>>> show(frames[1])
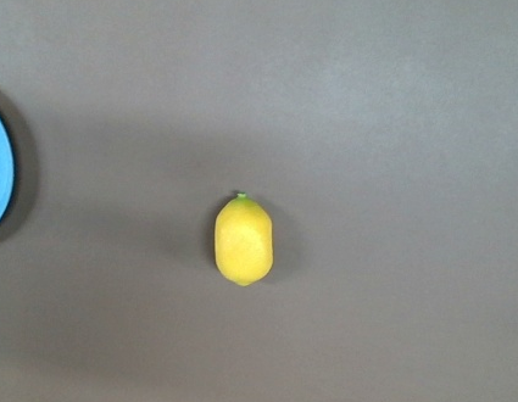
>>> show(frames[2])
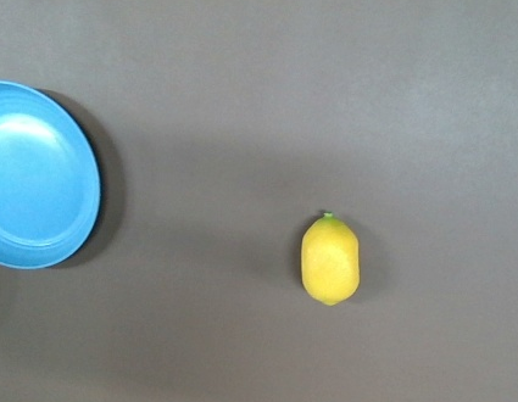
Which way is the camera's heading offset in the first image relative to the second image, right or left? right
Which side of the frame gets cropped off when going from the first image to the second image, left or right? right
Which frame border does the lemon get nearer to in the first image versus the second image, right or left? left
